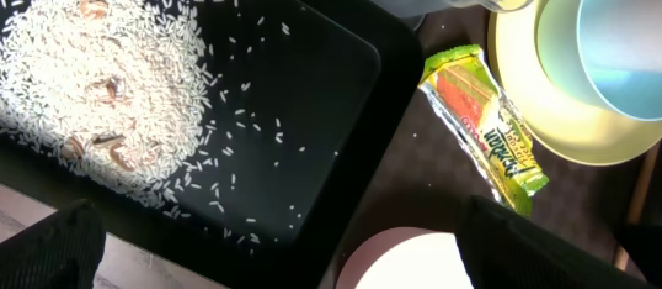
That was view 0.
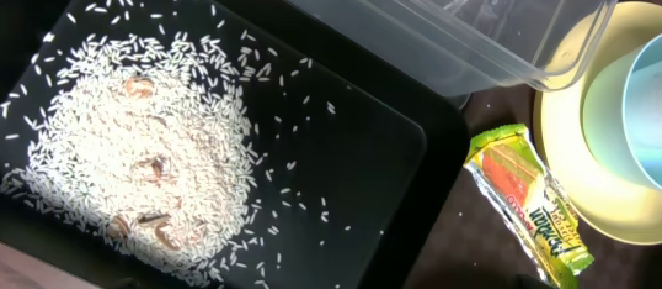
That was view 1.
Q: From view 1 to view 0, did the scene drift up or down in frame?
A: Up.
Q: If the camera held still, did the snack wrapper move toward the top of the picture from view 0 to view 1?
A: No.
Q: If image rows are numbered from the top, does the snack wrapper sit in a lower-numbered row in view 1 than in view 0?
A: No.
